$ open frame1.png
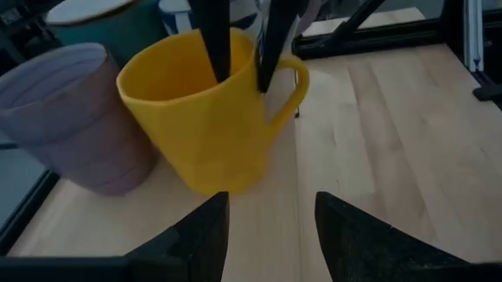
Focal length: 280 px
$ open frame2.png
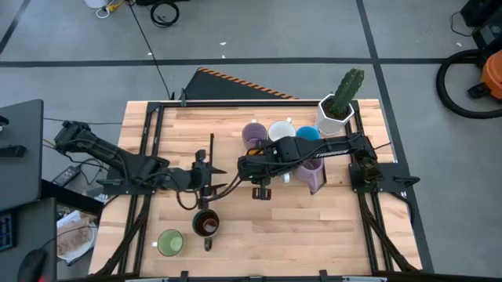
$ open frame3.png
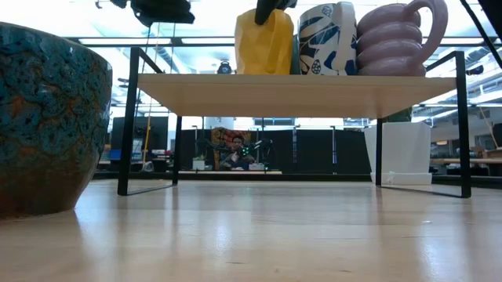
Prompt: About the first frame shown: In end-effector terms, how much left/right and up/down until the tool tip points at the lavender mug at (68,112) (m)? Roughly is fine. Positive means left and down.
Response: [+0.12, -0.02]

